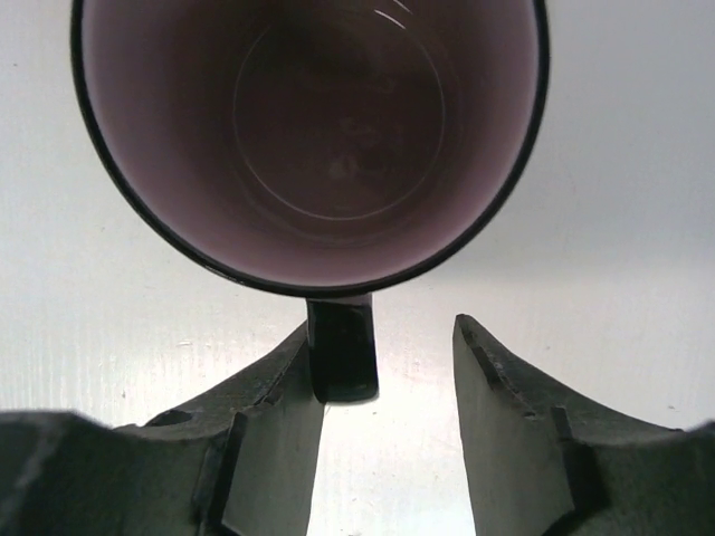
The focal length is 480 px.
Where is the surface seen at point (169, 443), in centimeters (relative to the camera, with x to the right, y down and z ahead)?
(-1.7, 1.6, 4.4)

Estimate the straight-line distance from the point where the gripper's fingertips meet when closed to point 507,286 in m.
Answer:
0.067

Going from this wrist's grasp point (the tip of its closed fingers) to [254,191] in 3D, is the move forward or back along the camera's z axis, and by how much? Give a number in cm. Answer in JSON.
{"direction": "forward", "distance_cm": 2.0}

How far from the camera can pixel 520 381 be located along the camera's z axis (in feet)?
0.298

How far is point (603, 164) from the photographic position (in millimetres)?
181

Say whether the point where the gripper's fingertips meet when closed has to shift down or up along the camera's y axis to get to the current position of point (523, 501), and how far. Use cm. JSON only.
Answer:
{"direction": "down", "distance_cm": 1.8}

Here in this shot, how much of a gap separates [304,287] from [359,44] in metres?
0.112

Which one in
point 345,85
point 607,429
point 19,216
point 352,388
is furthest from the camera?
point 19,216

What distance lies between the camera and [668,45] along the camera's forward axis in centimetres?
17.1

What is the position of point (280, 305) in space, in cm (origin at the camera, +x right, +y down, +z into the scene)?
(-3.0, 1.5, 19.4)

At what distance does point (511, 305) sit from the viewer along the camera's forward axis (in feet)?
0.635

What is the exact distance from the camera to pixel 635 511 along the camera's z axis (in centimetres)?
4.4

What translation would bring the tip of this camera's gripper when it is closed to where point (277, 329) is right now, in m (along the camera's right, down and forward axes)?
(-0.043, 0.008, 0.048)

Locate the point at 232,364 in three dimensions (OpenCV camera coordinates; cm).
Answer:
(-5.0, 3.9, 20.1)

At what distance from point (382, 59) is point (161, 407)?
0.163 m

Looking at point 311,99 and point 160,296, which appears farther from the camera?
point 160,296

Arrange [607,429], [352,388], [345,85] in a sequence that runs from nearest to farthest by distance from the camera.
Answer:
[607,429]
[352,388]
[345,85]

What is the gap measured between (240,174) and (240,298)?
5.2cm

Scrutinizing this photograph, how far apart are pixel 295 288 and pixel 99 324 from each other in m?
0.141

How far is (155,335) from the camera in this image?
0.199 meters

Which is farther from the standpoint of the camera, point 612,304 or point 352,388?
point 612,304

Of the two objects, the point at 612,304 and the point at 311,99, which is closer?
the point at 311,99

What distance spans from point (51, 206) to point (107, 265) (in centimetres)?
2.9

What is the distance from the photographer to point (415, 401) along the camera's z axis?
20.3cm

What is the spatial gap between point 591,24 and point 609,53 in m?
0.013

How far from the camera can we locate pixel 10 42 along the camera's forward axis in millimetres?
178

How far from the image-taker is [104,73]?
90 millimetres
